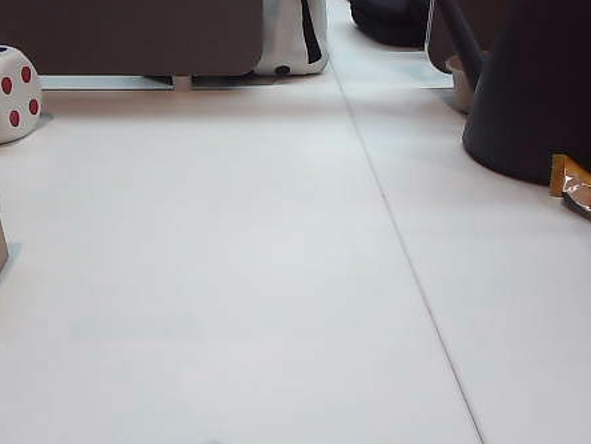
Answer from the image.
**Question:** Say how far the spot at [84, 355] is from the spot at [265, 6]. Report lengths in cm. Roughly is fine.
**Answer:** Close to 53cm.

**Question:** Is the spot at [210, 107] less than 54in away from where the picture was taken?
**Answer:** yes

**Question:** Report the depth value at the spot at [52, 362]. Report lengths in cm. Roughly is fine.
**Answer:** About 32cm.

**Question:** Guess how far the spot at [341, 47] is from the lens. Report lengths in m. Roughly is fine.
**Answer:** The spot at [341, 47] sits about 0.94m away.

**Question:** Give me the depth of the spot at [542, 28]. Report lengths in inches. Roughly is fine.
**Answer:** Close to 19in.

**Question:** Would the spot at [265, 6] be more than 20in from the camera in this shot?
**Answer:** yes

